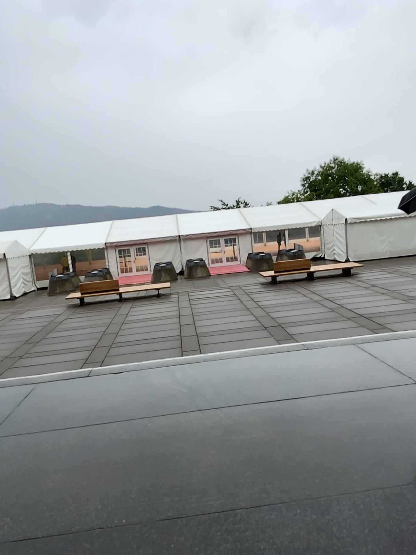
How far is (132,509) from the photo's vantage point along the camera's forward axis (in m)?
2.45

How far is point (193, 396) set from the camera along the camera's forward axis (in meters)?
3.99

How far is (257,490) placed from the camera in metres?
2.50

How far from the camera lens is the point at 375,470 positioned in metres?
2.57

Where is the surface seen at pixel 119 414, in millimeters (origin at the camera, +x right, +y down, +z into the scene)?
(-733, 1129, 3766)

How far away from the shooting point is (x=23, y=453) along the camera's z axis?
322cm

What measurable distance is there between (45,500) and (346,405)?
2.18 meters

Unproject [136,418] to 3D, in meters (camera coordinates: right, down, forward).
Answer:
(-0.57, 1.13, 3.65)

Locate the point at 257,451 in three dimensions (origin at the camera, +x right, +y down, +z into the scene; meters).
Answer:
(0.31, 1.12, 2.94)

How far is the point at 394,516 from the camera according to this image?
2182mm

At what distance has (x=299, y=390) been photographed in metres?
3.90

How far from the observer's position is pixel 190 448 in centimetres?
306

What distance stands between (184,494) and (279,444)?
2.49 ft

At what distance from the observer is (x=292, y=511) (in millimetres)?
2281
